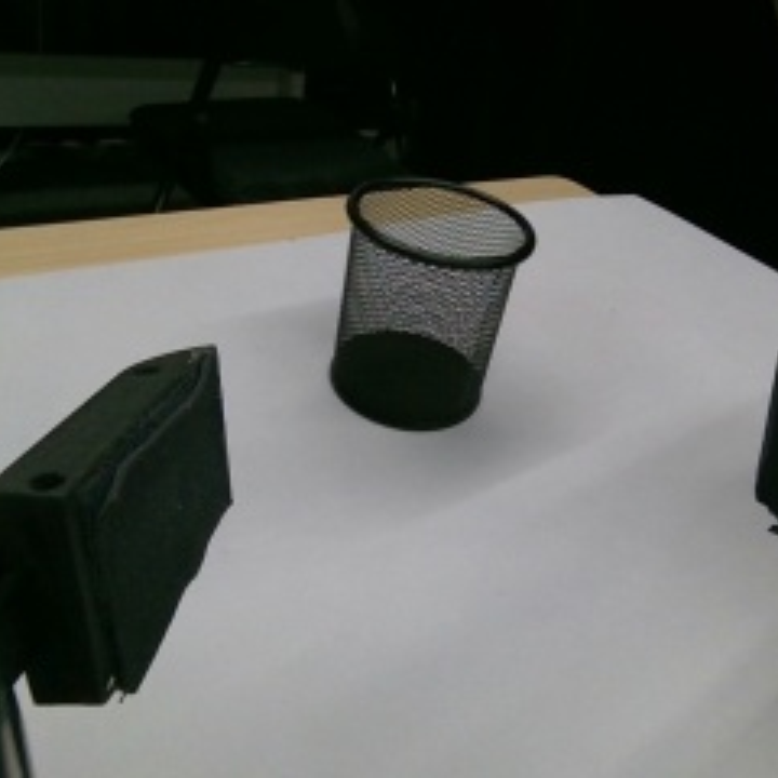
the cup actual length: 5.0 inches
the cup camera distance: 13.3 inches
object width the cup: 2.9 inches
